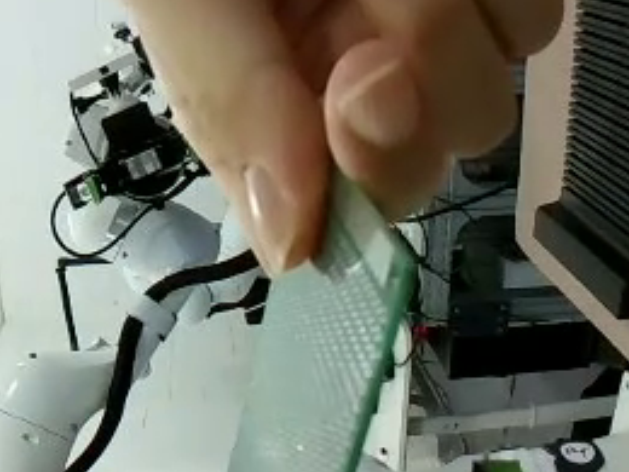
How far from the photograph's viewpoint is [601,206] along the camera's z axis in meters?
0.704

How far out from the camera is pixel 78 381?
0.892 metres

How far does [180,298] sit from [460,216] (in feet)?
3.381

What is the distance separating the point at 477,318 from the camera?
199.8cm

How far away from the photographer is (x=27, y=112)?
15.963ft

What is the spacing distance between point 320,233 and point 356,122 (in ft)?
0.099

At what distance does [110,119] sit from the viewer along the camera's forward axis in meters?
0.807

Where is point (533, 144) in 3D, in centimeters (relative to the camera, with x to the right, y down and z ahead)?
(23.0, -9.5, 88.7)

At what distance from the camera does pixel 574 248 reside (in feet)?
2.343

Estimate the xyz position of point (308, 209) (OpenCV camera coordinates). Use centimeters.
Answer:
(-0.1, -0.5, 16.9)

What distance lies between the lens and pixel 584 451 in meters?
0.859

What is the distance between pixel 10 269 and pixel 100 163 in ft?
15.741

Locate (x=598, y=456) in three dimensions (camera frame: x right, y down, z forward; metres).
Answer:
(0.298, 0.225, 0.852)

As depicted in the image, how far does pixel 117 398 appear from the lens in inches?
36.32

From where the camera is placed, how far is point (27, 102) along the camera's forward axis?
4848 mm
